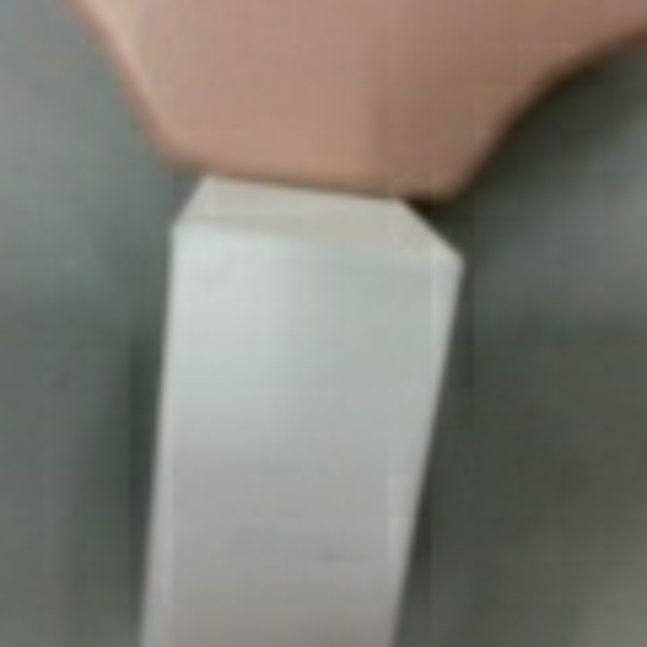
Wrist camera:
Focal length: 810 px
What distance separates pixel (504,310) from the white handle near (299,434)? A rough figure will do.
The distance from pixel (504,310) to the white handle near (299,434) is 49 millimeters.
Pixel (353,51) is how far from the camera? A rough figure will do.
Seen from the camera, pixel (353,51) lies at a depth of 75 millimeters.
Which has the larger depth value, pixel (504,310) or pixel (239,186)?
Comparing how far pixel (504,310) and pixel (239,186) are from the camera, the farther is pixel (504,310).
Of pixel (83,62) and pixel (363,568), which is a longer way from the camera?
Given pixel (83,62) and pixel (363,568), the farther one from the lens is pixel (83,62).
Could you estimate how far the white handle near (299,434) is from the camera? A rough figure will do.
The white handle near (299,434) sits 60 millimeters from the camera.
how far between pixel (283,51) and pixel (239,186)
A rough figure will do.
The Euclidean distance from pixel (283,51) to pixel (239,186) measures 13 millimeters.
Please report the distance between the lens and pixel (283,51). A rough figure will do.
The range from the camera to pixel (283,51) is 75 millimeters.
Does pixel (191,563) fall at a range of less than 80 millimeters from the camera? (yes/no)
yes
